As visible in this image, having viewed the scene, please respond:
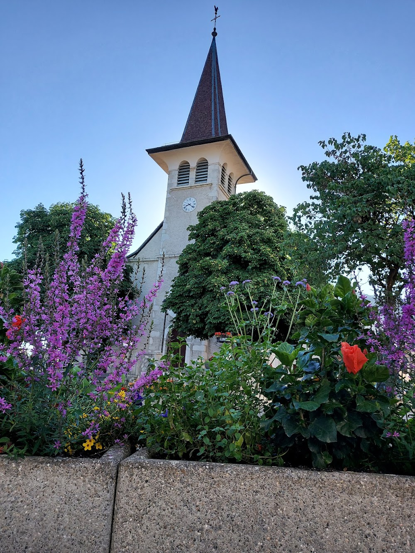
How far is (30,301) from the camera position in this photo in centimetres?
205

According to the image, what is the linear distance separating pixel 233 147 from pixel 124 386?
1980 cm

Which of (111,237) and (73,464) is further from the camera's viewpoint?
(111,237)

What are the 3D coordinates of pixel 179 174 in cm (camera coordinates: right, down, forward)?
(-159, -571, 2162)

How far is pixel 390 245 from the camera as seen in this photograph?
10086 millimetres

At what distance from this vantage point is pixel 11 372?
89.4 inches

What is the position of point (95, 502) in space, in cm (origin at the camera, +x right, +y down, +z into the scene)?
(-50, 101, 172)

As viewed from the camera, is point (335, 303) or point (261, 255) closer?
point (335, 303)

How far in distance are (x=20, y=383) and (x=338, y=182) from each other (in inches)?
428

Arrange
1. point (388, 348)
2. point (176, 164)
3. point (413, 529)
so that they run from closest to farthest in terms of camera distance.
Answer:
point (413, 529)
point (388, 348)
point (176, 164)

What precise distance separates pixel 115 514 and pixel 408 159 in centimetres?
1320

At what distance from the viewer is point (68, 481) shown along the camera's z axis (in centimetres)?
175

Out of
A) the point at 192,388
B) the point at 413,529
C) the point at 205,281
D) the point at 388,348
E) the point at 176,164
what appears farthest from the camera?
the point at 176,164

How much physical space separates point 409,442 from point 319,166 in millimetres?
10430

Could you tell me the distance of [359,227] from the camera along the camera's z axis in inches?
408

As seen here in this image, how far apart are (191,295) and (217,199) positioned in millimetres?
6651

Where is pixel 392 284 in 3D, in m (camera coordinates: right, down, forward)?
(4.28, 0.19, 8.95)

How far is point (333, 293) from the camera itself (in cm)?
238

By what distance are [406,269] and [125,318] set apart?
1540 mm

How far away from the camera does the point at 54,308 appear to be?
2061 mm

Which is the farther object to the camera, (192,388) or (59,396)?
(192,388)

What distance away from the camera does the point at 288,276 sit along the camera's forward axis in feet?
52.0

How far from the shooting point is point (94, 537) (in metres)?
1.69
